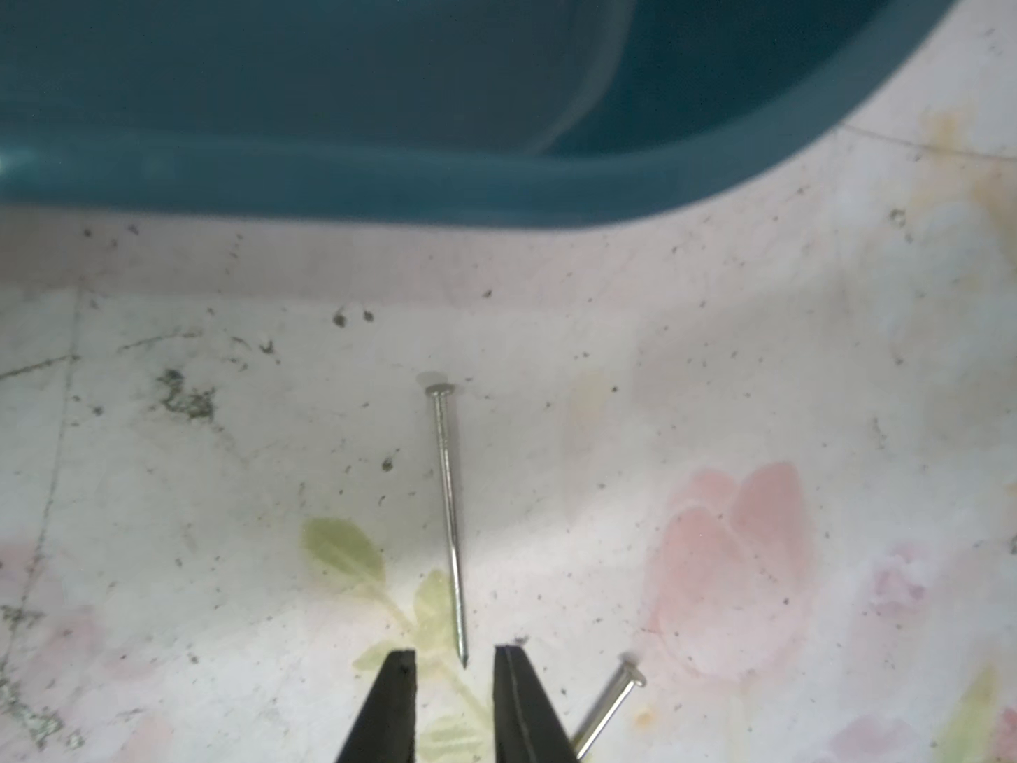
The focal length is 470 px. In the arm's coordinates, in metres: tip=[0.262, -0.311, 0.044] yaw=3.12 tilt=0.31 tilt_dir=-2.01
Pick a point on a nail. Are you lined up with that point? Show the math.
Nail: at (449, 525)
Going straight down, the gripper lands at: (443, 592)
Gap right in the image ≈ 0.002 m
Gap up in the image ≈ 0.018 m
Image right, in the arm's axes = (cos(yaw), sin(yaw)) = (cos(3.12), sin(3.12)) = (-1.000, 0.022)
Image up, in the arm's axes = (-sin(yaw), cos(yaw)) = (-0.022, -1.000)
Move = gap right × image right + gap up × image up = 0.002 × (-1.000, 0.022) + 0.018 × (-0.022, -1.000) = (-0.002, -0.018) m
Target = tip + move = (0.262, -0.311) + (-0.002, -0.018) = (0.260, -0.329) m
Distance to move = √((-0.002)² + (-0.018)²) = 0.018 m
Lined up (within 0.02 m)? 0.018 < 0.02, so yes
